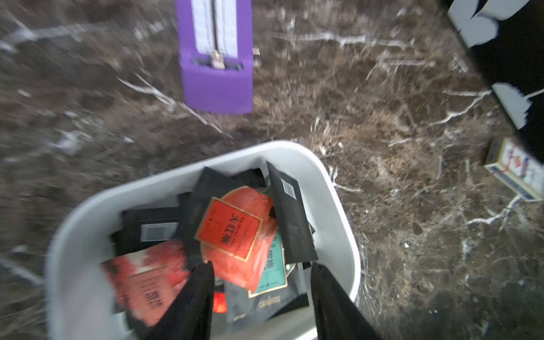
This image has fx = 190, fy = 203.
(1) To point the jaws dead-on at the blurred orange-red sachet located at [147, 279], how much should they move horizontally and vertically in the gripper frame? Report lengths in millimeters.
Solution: 107 mm to the left, 74 mm down
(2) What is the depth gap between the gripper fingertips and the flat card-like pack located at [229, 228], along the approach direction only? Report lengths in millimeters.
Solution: 71 mm
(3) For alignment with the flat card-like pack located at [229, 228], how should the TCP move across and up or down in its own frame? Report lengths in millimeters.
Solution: 35 mm to the left, 40 mm down
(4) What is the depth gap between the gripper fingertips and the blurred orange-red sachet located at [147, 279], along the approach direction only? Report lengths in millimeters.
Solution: 47 mm
